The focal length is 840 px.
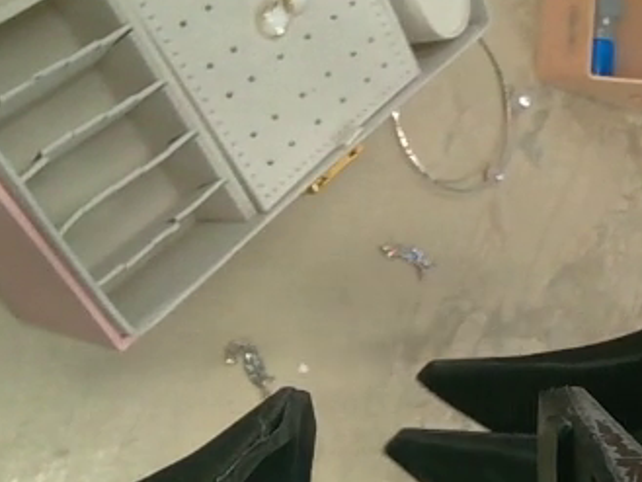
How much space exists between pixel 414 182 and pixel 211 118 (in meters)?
0.20

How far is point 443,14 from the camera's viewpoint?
0.37 metres

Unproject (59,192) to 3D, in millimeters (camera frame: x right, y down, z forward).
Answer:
(-79, -15, 279)

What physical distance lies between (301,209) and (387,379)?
0.12 m

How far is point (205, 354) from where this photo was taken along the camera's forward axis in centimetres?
40.2

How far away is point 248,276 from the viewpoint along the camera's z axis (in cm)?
41.6

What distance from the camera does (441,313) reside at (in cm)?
50.7

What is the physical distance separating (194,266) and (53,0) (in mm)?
94

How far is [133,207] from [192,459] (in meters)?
0.19

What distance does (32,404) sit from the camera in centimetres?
35.4

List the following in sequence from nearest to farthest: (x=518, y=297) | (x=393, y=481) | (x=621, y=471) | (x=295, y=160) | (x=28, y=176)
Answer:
(x=621, y=471) → (x=28, y=176) → (x=295, y=160) → (x=393, y=481) → (x=518, y=297)

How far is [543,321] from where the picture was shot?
575mm

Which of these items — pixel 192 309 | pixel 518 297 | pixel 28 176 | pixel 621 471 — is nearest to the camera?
pixel 621 471

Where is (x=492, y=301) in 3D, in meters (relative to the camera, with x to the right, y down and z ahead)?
(0.112, 0.039, 0.536)

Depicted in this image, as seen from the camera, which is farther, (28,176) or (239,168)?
(239,168)

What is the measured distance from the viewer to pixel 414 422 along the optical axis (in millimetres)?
497

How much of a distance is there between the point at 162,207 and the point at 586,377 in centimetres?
16.9

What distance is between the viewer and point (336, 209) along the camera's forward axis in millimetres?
449

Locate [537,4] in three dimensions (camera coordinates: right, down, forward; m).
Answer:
(0.145, -0.159, 0.550)

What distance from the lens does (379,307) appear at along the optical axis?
47.2cm

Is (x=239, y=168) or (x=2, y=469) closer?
(x=239, y=168)

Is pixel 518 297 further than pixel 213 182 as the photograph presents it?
Yes

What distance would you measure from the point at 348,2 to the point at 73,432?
20.8 cm
